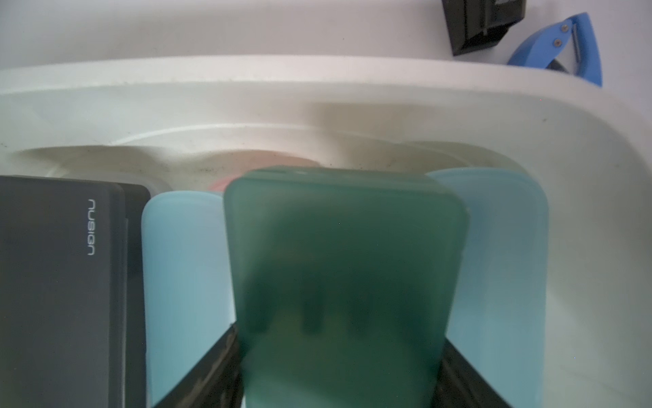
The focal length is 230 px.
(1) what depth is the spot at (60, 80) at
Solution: Close to 8.3cm.
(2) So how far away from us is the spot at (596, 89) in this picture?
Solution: I'd say 7.7cm.
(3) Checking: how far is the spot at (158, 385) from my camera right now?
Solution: Around 13.1cm.
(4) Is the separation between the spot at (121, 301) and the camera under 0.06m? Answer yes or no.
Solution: no
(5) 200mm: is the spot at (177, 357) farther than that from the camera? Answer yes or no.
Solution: no
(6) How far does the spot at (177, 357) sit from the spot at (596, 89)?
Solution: roughly 21.6cm
